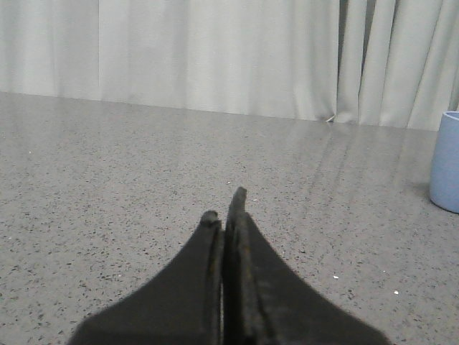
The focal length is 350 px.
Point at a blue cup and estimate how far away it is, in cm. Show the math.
Position in the image: (446, 172)
Opposite edges: (444, 112), (444, 209)
Apparent size = 209 - 112 = 97 px
True size ≈ 11.1 cm
Depth = focal length · true size / apparent size = 350 · 11.1 / 97 = 40.1 cm
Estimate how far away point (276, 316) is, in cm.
6.2
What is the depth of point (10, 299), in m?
0.22
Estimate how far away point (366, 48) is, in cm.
76.9
